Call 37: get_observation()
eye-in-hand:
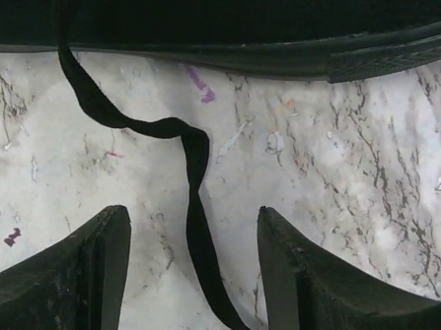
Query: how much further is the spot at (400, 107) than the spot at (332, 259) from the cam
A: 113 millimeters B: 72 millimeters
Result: B
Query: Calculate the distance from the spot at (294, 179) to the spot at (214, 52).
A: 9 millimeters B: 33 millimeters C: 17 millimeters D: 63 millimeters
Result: D
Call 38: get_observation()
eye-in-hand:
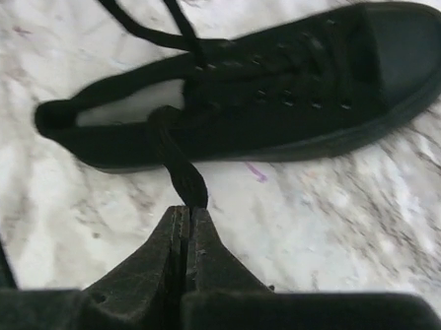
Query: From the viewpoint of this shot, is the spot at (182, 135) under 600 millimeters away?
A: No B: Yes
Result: B
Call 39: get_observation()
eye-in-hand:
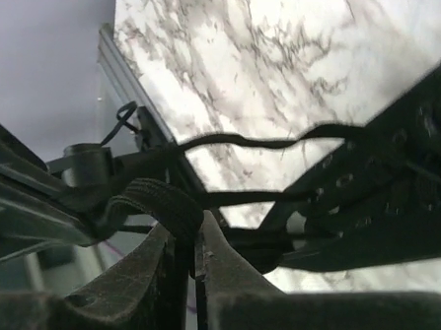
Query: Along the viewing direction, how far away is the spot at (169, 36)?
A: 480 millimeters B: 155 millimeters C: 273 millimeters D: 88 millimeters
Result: A
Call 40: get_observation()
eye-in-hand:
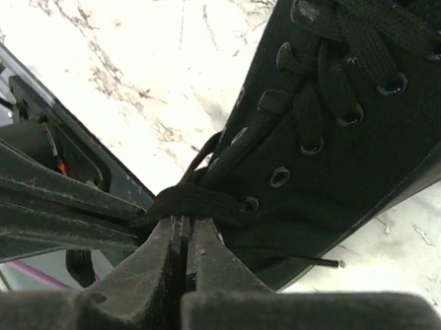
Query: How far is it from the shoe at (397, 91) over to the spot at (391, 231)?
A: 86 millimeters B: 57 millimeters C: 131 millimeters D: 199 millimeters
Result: A
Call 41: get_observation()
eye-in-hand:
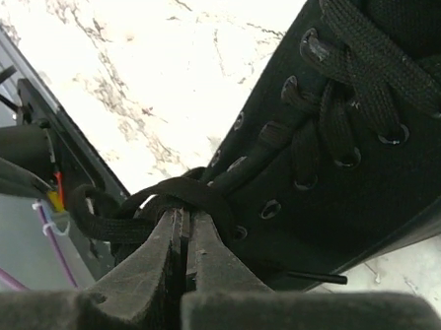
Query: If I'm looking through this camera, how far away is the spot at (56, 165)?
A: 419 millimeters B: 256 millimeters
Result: A
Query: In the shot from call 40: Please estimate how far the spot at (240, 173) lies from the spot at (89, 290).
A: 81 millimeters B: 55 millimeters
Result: A
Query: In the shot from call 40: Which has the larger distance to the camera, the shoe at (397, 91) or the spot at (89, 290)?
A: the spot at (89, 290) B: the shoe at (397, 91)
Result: B
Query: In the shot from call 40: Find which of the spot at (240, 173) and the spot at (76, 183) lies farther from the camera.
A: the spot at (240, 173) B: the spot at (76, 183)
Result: A
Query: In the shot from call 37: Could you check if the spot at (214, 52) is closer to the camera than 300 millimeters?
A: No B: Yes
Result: B
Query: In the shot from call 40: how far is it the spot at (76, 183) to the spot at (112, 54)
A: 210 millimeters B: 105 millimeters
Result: A
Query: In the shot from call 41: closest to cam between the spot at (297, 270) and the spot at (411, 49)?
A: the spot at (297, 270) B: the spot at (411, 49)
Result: B
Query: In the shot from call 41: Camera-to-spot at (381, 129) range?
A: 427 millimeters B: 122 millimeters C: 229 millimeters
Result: B
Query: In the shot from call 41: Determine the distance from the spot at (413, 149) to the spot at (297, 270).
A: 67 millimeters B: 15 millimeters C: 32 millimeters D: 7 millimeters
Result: A
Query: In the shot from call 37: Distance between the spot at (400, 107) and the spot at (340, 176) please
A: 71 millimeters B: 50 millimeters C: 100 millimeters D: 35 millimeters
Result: D
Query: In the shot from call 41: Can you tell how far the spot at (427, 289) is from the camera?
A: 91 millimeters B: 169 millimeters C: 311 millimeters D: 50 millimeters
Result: B
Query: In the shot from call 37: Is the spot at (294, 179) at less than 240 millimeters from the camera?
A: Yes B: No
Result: A
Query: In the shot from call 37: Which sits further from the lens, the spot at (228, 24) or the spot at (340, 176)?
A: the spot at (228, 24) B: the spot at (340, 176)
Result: B
